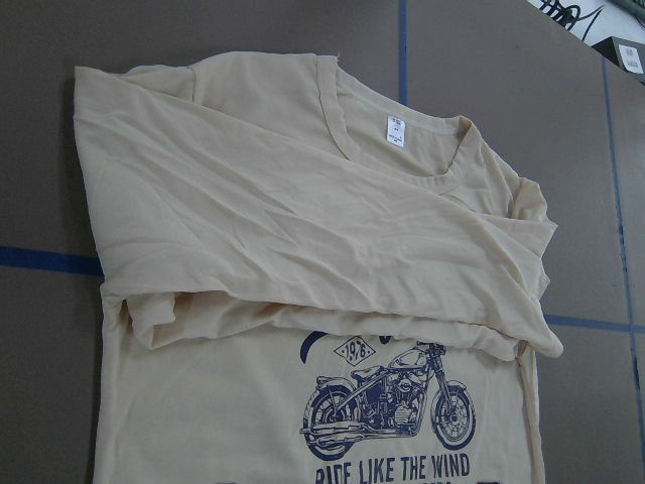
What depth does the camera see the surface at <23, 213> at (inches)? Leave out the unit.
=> 9.8
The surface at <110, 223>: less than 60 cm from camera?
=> yes
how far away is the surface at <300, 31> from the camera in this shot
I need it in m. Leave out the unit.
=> 0.377
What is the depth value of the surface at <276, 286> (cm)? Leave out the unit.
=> 30.2
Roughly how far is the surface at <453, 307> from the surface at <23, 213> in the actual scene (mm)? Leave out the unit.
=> 320
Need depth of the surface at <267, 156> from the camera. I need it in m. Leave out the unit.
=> 0.334
